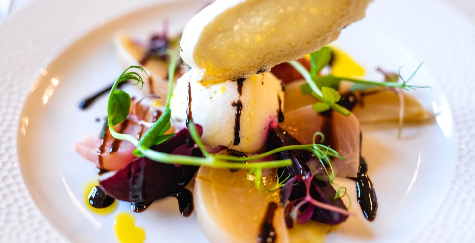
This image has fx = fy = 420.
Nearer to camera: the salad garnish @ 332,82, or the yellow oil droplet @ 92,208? the yellow oil droplet
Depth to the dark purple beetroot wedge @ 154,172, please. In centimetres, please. approx. 16.9 centimeters
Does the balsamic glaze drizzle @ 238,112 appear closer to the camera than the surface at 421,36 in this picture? yep
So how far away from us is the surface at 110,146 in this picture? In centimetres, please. approx. 19.2 centimeters
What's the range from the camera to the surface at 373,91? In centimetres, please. approx. 22.1 centimeters
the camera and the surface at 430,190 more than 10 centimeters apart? yep
